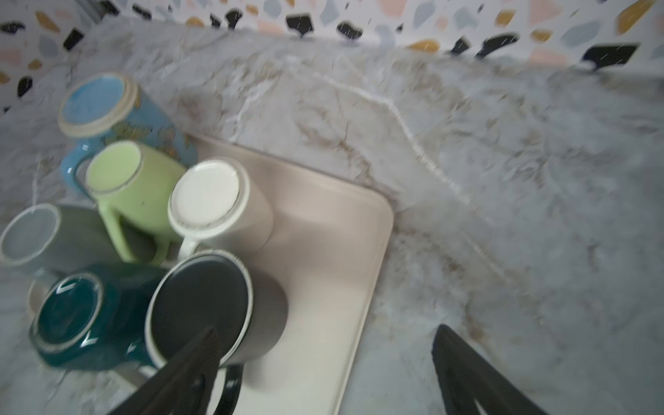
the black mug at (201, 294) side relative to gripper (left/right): left
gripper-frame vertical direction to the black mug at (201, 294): down
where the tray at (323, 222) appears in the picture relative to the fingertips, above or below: above
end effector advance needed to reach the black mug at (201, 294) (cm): 6.3
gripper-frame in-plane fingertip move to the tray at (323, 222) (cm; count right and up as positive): [-0.6, -5.5]
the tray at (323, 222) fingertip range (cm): 19.1
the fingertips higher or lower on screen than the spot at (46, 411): higher
